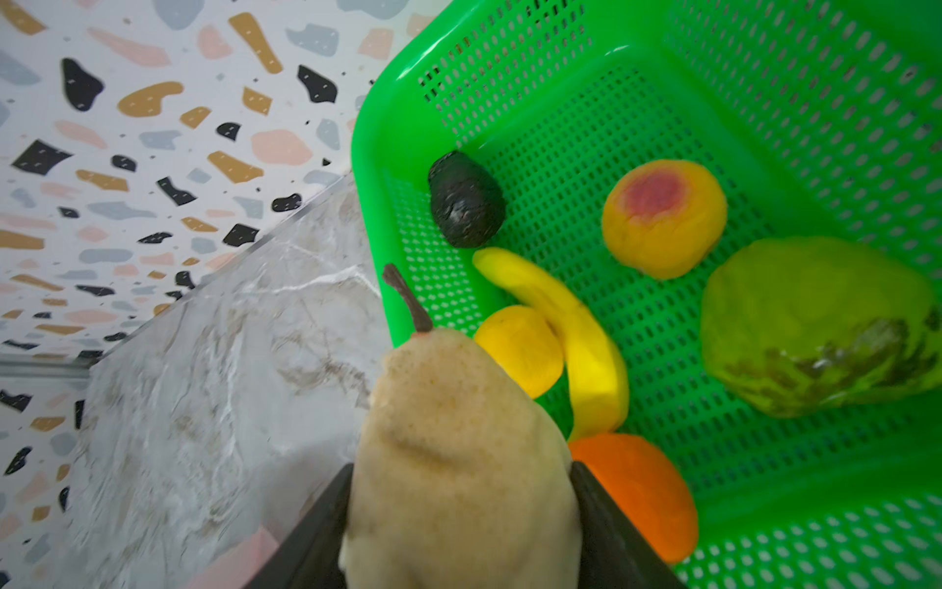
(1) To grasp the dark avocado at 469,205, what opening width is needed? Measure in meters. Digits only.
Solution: 0.054
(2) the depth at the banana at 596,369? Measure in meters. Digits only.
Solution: 0.192
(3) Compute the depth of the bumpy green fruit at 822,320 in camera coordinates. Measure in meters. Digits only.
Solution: 0.123
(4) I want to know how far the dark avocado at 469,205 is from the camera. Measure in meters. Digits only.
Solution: 0.241
